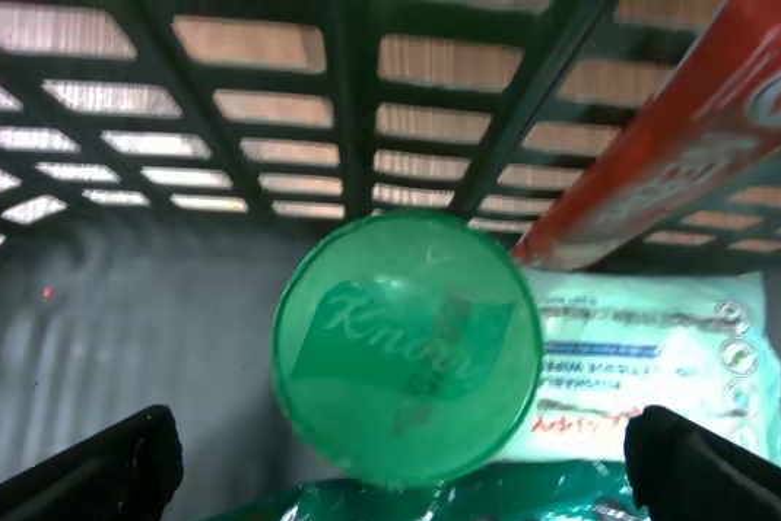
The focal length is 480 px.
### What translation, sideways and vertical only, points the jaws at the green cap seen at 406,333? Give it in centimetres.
0.0 to the right and 0.9 up

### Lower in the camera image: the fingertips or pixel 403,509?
pixel 403,509

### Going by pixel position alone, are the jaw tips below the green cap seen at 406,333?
yes

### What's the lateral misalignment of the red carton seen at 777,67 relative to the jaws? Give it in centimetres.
5.4 to the right

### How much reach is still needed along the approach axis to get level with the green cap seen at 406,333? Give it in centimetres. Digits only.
2.2

